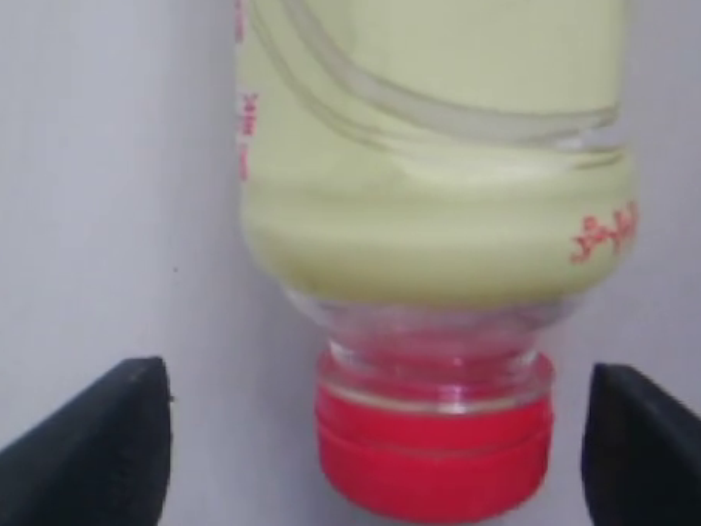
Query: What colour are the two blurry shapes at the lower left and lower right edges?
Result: Black or very dark grey
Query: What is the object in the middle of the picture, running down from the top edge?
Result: It is a clear bottle with a screw cap, lying with its cap toward the bottom of the picture.
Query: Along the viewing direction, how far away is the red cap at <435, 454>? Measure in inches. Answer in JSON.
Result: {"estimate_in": 4.3}
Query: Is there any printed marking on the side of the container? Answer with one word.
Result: Yes
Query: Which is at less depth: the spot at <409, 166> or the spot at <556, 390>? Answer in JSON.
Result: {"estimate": "spot at <409, 166>"}
